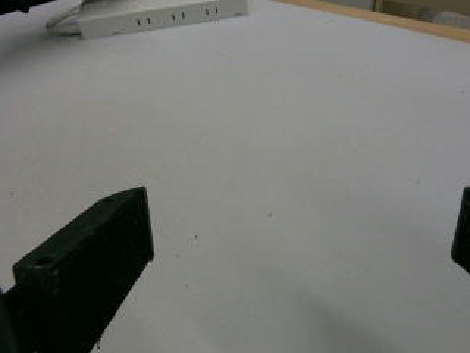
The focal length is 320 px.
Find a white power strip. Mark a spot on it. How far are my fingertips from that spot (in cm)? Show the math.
Where the fingertips would meet: pixel (297, 194), depth ≈ 11.2 cm
White power strip: pixel (109, 18), depth ≈ 38.8 cm
Forward = object depth - fingertip depth = 38.8 - 11.2 = 27.6 cm
Right of the fingertips ≈ -20.9 cm
Down from the fingertips ≈ -20.0 cm
Total distance = √(forward² + right² + down²) = √(27.6² + (-20.9)² + (-20.0)²) = 40.0 cm
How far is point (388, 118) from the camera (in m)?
0.253
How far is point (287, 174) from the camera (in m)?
0.213
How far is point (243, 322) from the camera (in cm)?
14.6
